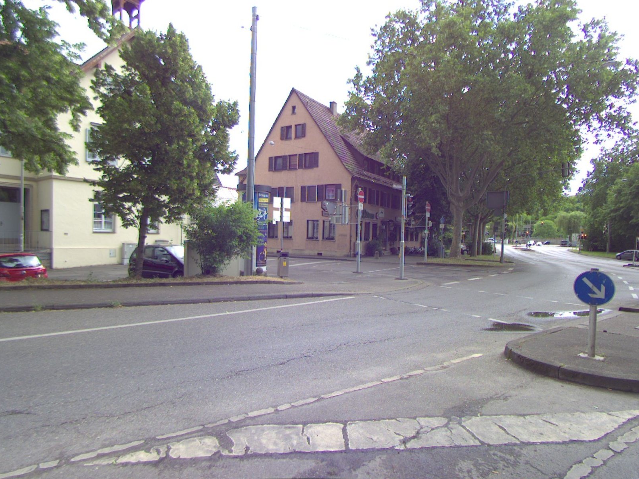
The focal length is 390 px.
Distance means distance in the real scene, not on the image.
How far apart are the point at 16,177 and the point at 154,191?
1583 centimetres

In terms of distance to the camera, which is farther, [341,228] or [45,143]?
[341,228]

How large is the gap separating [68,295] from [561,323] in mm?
9528

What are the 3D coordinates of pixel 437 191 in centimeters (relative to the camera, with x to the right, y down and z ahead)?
(1148, -451, 3856)

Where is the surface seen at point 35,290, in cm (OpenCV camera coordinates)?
(-627, 109, 849)

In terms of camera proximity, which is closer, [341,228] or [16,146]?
[16,146]

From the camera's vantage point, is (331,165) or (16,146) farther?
(331,165)

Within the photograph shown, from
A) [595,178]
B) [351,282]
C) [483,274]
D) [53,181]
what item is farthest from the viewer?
[595,178]

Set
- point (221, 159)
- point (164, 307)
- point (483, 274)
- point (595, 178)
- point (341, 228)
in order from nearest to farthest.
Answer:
1. point (164, 307)
2. point (221, 159)
3. point (483, 274)
4. point (341, 228)
5. point (595, 178)

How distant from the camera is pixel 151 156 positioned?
1137cm

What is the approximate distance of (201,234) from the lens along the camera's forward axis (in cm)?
1156

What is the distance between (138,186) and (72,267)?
43.4 ft

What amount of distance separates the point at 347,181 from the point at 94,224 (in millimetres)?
18778

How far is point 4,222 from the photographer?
21040mm

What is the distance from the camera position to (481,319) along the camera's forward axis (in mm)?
7958

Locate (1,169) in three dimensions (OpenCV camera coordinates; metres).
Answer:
(-16.69, -3.52, 20.18)

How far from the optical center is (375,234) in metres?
37.0

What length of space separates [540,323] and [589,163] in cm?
9023

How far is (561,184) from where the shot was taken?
136ft

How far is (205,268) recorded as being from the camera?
39.4 ft

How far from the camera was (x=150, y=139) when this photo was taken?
9865 mm

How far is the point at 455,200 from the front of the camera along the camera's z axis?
28.7 m

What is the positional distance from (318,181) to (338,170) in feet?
6.76
